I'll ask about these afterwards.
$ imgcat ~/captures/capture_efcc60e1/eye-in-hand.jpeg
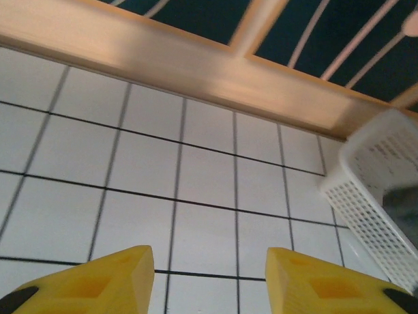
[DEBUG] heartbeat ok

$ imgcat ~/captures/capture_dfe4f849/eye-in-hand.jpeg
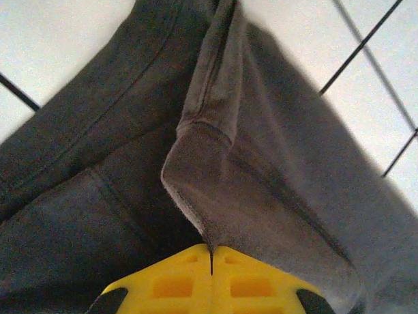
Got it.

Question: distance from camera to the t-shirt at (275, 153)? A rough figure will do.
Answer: 7 inches.

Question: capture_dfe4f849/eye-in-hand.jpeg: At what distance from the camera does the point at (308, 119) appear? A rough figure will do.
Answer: 7 inches.

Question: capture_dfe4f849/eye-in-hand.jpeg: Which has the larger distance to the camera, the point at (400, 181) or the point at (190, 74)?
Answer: The point at (400, 181).

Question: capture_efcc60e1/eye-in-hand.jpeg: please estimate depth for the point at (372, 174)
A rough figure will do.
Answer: 22 inches.

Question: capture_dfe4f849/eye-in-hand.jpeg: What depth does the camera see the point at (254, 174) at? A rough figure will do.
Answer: 7 inches.

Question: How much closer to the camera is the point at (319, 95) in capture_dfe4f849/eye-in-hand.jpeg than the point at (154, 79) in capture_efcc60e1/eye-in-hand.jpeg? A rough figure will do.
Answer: 11 inches.

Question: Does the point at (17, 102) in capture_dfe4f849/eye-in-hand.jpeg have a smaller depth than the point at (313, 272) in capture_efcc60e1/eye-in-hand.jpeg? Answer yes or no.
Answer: No.

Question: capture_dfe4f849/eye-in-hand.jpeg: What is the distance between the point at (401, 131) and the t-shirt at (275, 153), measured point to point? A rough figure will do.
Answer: 6 inches.

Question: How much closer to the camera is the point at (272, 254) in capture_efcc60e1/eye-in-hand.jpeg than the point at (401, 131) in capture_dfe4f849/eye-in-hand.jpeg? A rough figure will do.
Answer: 6 inches.

